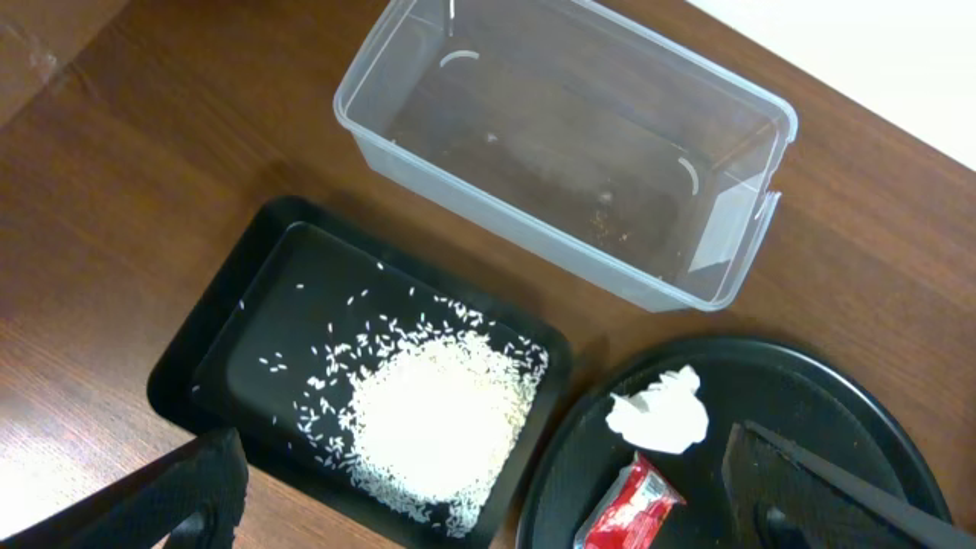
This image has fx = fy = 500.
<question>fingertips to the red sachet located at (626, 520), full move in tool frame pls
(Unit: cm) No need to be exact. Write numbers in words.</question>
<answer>Eleven centimetres to the right / twenty-seven centimetres down / nineteen centimetres forward</answer>
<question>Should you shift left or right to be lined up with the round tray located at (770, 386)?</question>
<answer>Right</answer>
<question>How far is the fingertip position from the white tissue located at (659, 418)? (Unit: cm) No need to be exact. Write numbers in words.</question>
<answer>Thirty-two centimetres</answer>
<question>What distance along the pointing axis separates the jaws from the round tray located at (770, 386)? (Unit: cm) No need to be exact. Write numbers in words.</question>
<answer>Twenty-eight centimetres</answer>
